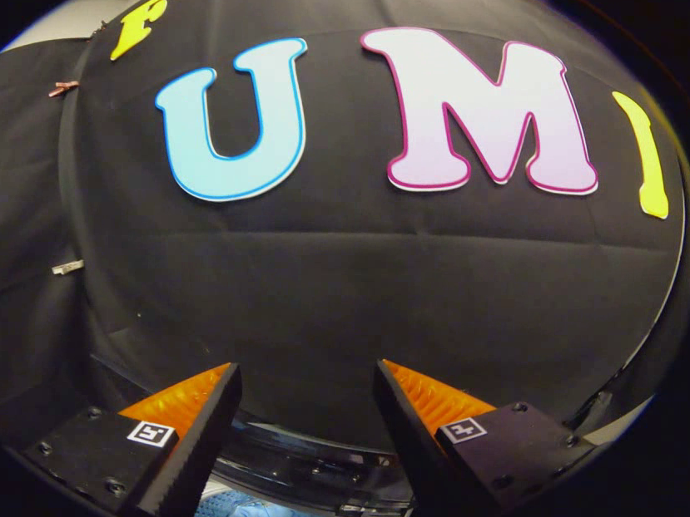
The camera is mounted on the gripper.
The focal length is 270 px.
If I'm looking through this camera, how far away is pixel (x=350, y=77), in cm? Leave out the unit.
33
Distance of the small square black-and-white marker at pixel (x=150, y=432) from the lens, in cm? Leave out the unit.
5
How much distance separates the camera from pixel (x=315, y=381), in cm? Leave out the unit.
56
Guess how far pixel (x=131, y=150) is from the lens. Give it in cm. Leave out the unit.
47
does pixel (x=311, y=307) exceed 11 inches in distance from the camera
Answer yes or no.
Yes.
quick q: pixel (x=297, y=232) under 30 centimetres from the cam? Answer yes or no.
No.
